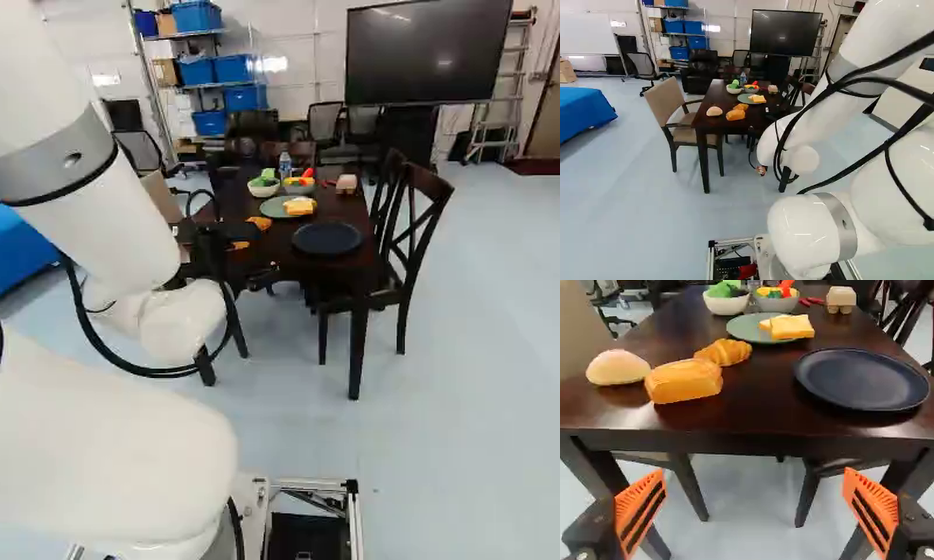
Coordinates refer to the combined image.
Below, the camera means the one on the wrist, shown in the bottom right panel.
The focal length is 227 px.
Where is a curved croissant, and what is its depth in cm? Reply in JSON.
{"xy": [724, 352], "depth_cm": 49.6}
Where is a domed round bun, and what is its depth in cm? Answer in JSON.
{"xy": [618, 366], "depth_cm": 41.8}
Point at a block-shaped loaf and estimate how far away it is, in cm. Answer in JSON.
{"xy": [684, 381], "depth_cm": 37.8}
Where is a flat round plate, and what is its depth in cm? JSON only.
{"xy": [862, 379], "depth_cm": 45.8}
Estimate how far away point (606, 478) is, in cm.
48.3
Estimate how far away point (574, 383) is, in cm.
45.0
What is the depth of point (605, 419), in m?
0.364
